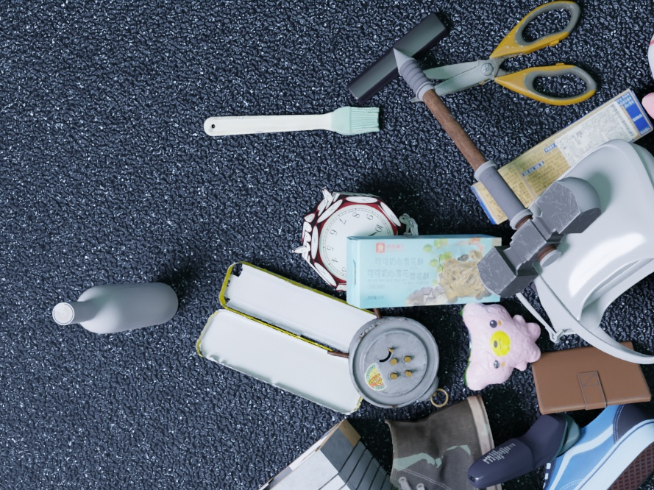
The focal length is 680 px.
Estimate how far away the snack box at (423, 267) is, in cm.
75.1
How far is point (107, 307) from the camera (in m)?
0.709
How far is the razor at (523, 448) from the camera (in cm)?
72.6
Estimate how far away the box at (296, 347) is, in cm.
80.5
